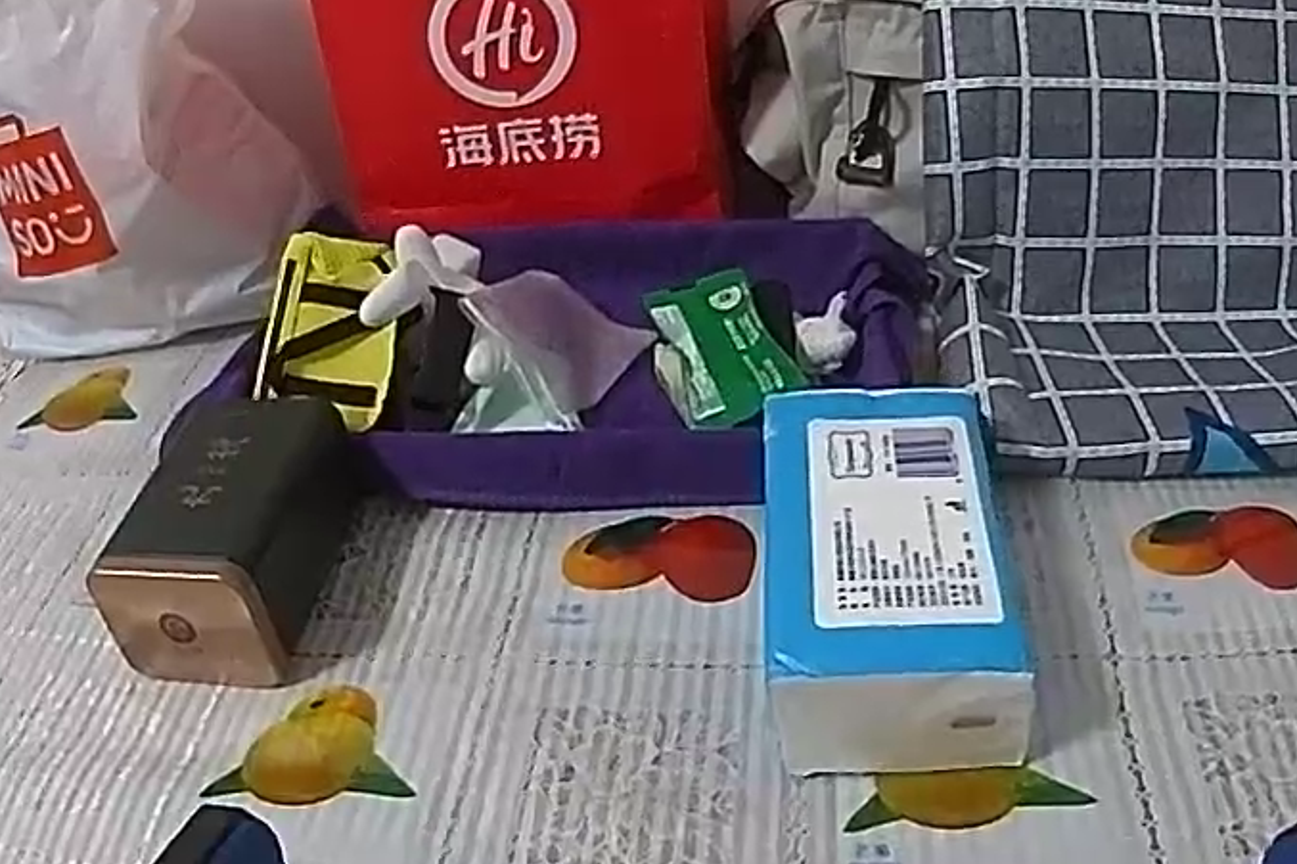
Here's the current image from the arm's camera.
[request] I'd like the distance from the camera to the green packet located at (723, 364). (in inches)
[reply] Roughly 22.2 inches from the viewpoint.
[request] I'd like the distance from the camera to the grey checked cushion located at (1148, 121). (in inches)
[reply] Roughly 23.0 inches from the viewpoint.
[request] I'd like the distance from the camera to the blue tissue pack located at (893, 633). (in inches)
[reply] Roughly 15.3 inches from the viewpoint.
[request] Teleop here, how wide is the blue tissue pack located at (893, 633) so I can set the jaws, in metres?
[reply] 0.087 metres or so.
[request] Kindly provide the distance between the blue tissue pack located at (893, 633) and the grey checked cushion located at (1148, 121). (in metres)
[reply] Around 0.350 metres, point to point.
